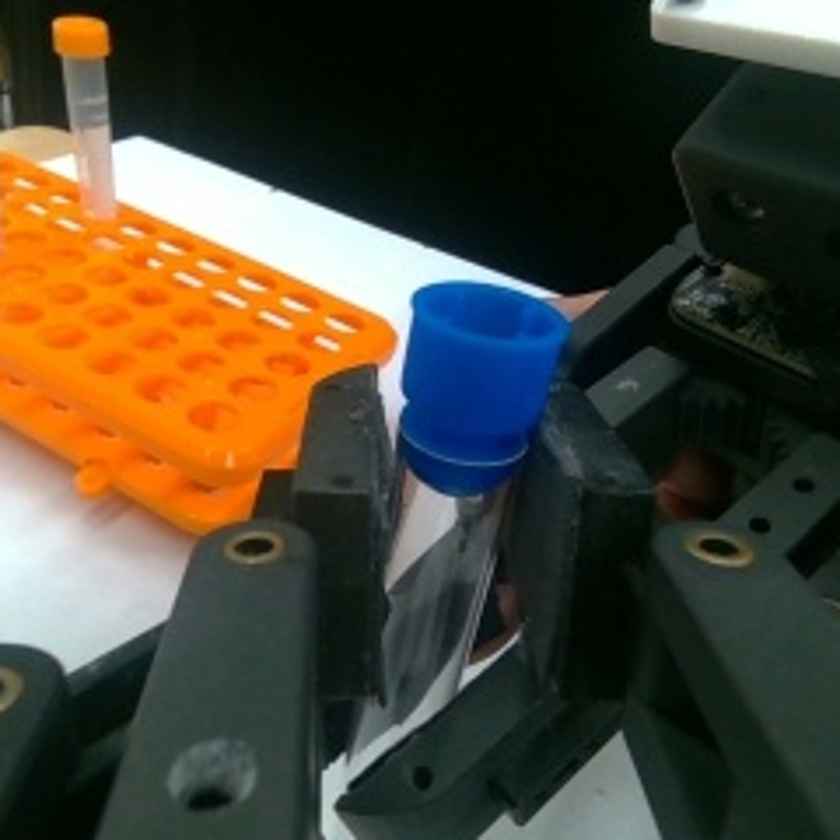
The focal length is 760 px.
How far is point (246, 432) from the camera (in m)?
0.247
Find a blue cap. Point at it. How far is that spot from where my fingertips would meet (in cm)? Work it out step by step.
Where the fingertips would meet: pixel (427, 433), depth ≈ 11.2 cm
Blue cap: pixel (467, 400), depth ≈ 8.2 cm
Forward = object depth − fingertip depth = 8.2 − 11.2 = -3.0 cm
Right of the fingertips ≈ 0.2 cm
Down from the fingertips ≈ -0.4 cm
Total distance = √(forward² + right² + down²) = √((-3.0)² + 0.2² + (-0.4)²) = 3.0 cm
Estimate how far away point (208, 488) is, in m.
0.260
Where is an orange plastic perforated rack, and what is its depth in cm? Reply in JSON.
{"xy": [145, 348], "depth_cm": 28.6}
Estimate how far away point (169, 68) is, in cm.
127.7
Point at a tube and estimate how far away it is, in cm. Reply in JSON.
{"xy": [85, 99], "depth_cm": 31.7}
